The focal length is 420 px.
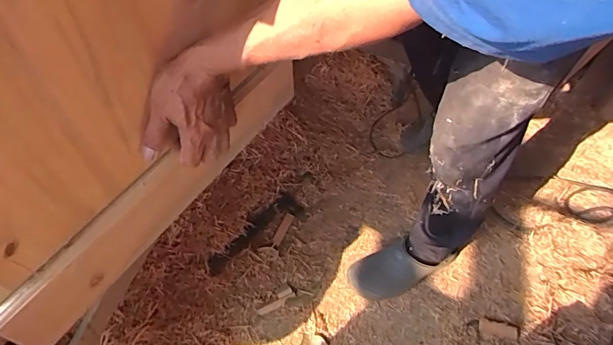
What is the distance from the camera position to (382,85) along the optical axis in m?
1.330

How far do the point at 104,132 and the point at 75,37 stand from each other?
9.7cm

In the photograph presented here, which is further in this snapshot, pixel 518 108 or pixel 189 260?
pixel 189 260

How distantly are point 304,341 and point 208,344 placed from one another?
209mm

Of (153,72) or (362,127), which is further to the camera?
(362,127)

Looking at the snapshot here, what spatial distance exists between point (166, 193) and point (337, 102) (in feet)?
2.801

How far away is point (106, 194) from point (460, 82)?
0.443 meters

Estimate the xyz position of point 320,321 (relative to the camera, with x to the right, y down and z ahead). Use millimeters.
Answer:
(31, 340, 955)

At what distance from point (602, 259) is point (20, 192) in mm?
1204

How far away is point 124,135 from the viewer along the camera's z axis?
43.2 cm

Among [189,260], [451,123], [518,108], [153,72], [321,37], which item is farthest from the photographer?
[189,260]

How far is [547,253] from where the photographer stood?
3.449 feet

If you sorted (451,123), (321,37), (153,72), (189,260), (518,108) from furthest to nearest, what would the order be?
1. (189,260)
2. (451,123)
3. (518,108)
4. (153,72)
5. (321,37)

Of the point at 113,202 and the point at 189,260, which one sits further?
the point at 189,260

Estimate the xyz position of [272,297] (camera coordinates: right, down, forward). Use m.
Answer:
(-0.079, 0.295, 0.992)

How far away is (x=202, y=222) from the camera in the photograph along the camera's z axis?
94.8 cm

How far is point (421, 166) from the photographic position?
125.3 cm

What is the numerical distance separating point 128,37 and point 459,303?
0.894m

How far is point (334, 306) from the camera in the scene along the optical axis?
3.197ft

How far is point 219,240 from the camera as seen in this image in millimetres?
970

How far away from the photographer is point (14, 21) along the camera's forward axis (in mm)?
296

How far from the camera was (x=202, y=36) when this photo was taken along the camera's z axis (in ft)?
1.509

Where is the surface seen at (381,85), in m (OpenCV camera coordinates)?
(0.234, -0.270, 1.313)
